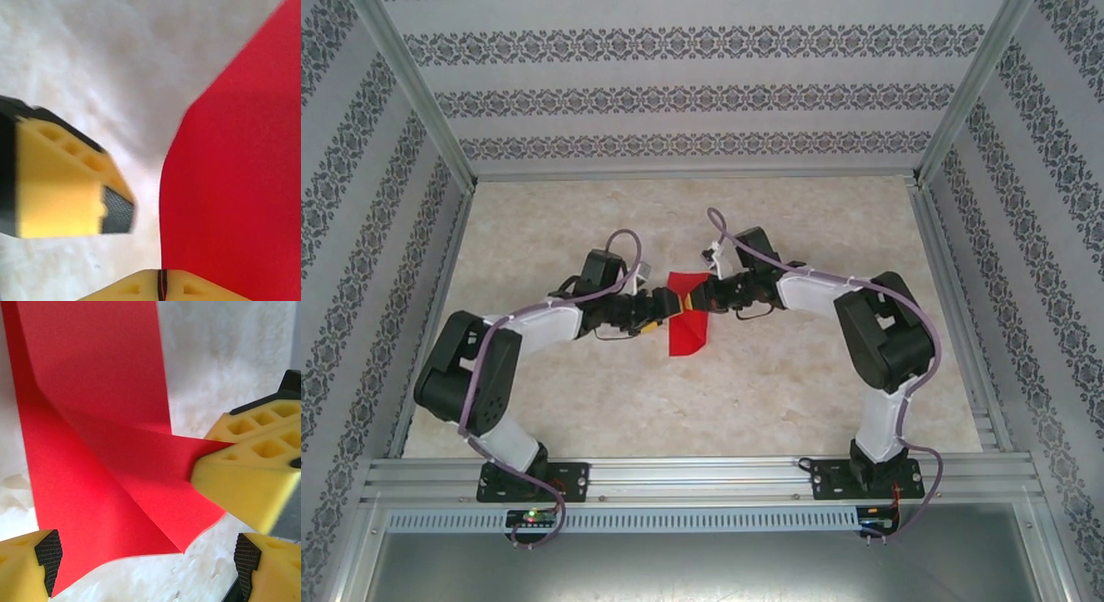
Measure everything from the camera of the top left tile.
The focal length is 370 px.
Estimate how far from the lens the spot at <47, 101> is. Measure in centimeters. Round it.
33
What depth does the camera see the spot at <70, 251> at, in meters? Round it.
0.29
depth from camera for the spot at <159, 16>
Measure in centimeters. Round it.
21
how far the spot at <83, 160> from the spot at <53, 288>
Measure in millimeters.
186
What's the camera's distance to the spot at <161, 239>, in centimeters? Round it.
20
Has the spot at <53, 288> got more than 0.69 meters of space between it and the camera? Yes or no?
no
